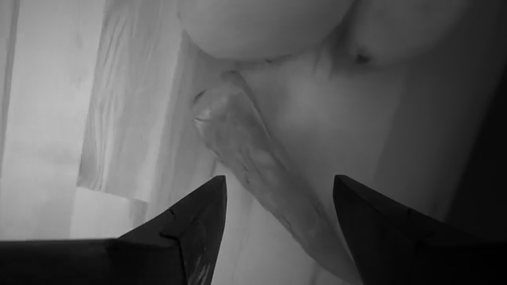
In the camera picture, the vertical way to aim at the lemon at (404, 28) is up.
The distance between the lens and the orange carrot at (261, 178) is 5 in.
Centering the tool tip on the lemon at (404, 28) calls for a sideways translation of 2 in to the right.
